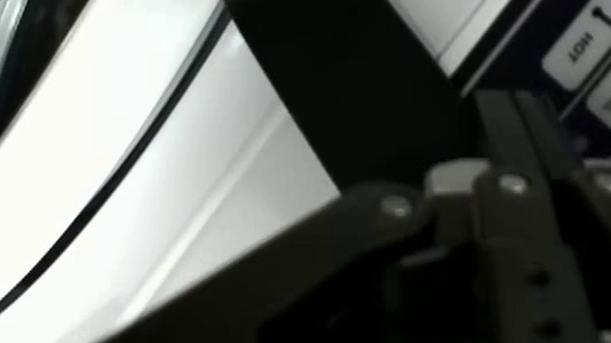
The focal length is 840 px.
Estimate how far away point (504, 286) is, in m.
0.096
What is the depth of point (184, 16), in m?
0.309
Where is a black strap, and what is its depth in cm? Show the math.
Pixel: (350, 53)
Edges: (286, 108), (400, 18)
Span in the image = √((400 - 286)² + (108 - 18)²) = 145 px
True span ≈ 3.8 cm
Depth = focal length × true span / span in the image = 840 × 3.8 / 145 = 22.0 cm
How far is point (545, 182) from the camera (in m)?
0.129
